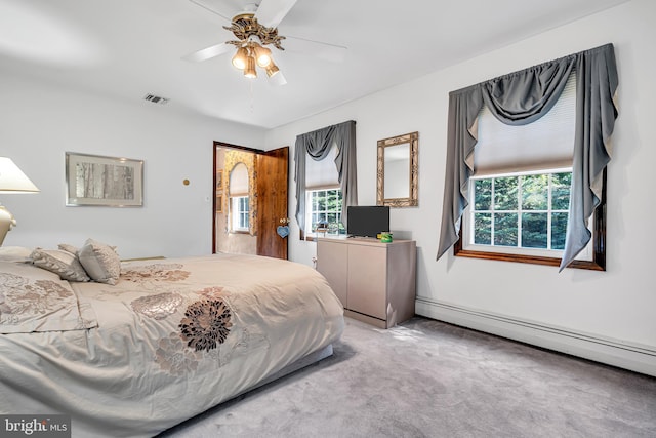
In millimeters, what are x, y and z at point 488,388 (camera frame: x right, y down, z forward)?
(1060, 1118, 2033)

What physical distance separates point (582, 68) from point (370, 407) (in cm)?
296

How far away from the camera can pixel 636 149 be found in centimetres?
226

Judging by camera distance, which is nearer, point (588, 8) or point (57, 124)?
point (588, 8)

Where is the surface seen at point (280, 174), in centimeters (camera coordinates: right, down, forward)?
(-84, -77, 540)

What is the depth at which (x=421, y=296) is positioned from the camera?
3523 mm

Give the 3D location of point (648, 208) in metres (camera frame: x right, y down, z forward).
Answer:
(2.30, -0.07, 2.21)

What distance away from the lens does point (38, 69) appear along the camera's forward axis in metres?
3.28

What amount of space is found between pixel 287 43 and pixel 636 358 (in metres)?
3.49

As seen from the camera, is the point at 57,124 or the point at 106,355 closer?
the point at 106,355

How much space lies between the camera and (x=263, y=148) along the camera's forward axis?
226 inches

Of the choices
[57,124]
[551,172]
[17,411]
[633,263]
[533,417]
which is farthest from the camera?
[57,124]

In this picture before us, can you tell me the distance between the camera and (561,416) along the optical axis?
5.73 feet

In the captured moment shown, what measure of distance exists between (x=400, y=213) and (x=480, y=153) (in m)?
1.10

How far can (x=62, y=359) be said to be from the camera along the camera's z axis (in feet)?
4.07

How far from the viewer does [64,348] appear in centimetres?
126

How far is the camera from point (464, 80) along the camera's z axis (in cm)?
318

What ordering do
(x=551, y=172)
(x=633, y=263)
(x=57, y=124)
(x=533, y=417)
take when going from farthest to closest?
(x=57, y=124) > (x=551, y=172) > (x=633, y=263) > (x=533, y=417)

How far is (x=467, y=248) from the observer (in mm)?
3205

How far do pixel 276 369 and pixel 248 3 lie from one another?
8.27 feet

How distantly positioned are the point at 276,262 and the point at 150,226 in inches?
106

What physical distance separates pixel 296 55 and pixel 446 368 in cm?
306

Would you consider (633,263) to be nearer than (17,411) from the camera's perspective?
No
